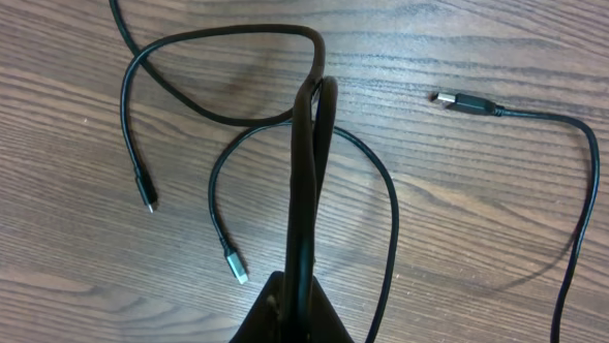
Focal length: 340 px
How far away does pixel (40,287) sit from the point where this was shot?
~27.7 centimetres
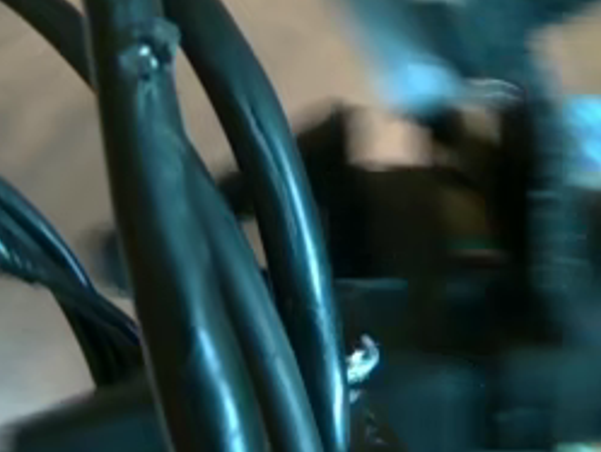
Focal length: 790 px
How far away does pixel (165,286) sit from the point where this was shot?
~6.1 centimetres
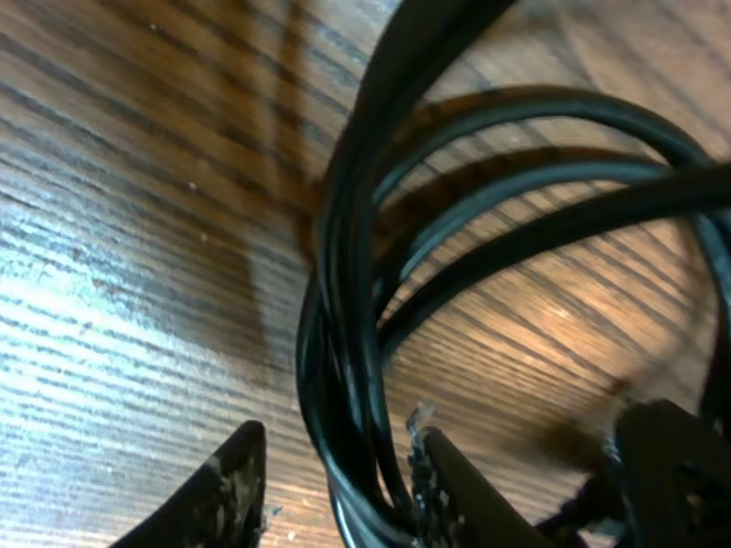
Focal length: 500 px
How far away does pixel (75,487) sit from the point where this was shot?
~10.5 centimetres
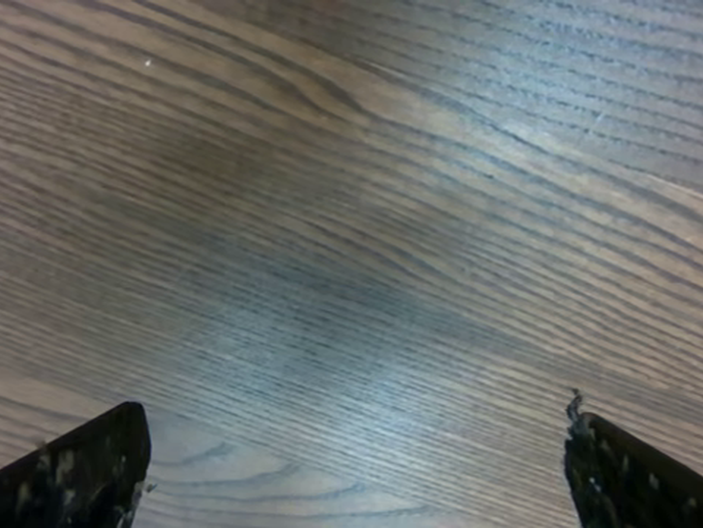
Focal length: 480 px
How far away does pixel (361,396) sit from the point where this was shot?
~19.5 centimetres
